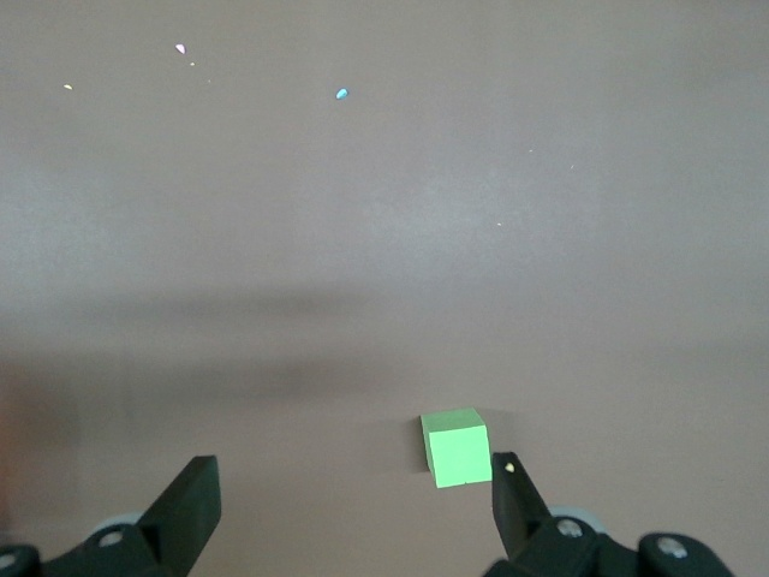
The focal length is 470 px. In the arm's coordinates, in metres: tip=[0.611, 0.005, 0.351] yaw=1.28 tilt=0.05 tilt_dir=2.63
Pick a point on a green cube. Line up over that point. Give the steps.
Green cube: at (454, 433)
Going straight down, the gripper lands at: (371, 323)
Error right in the picture ≈ 0.083 m
Error up in the picture ≈ -0.108 m
Picture right, in the arm's axes = (cos(yaw), sin(yaw)) = (cos(1.28), sin(1.28)) = (0.287, 0.958)
Picture up, in the arm's axes = (-sin(yaw), cos(yaw)) = (-0.958, 0.287)
Move = error right × picture right + error up × picture up = 0.083 × (0.287, 0.958) + (-0.108) × (-0.958, 0.287) = (0.127, 0.049) m
Goal = tip + move = (0.611, 0.005) + (0.127, 0.049) = (0.738, 0.054) m
Distance to move = √(0.127² + 0.049²) = 0.136 m
Lined up to begin with (within 0.02 m)? 0.136 ≥ 0.02, so no
